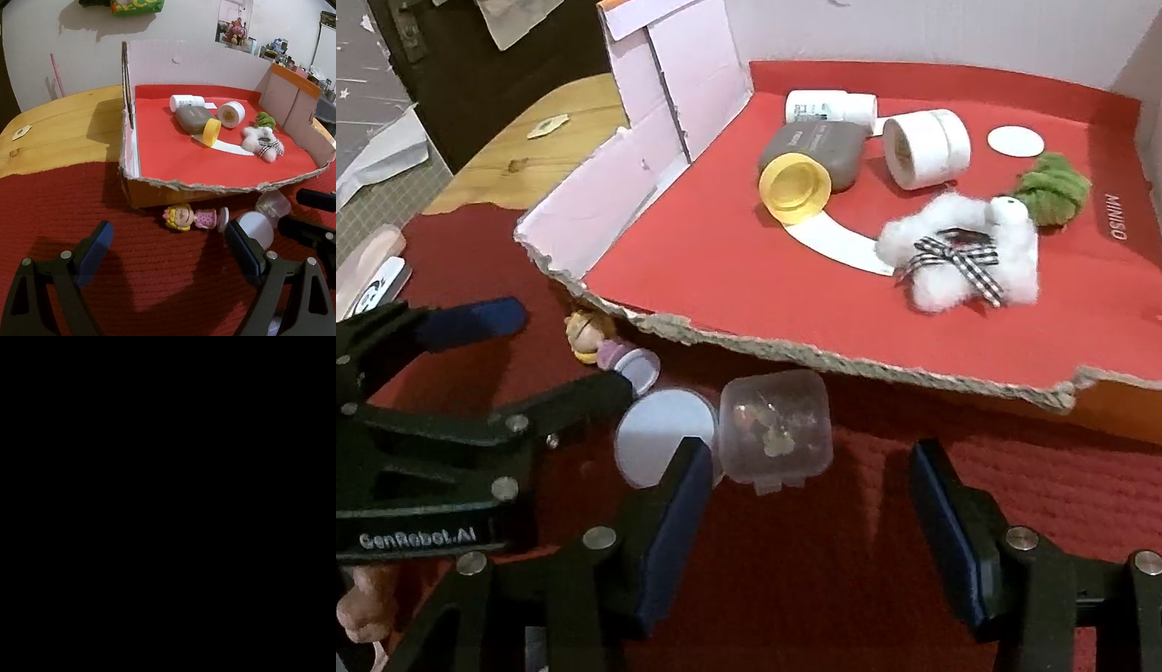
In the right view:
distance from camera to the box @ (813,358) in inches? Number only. 4.0
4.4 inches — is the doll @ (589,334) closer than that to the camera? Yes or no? No
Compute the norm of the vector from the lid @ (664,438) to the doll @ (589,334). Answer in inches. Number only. 2.2
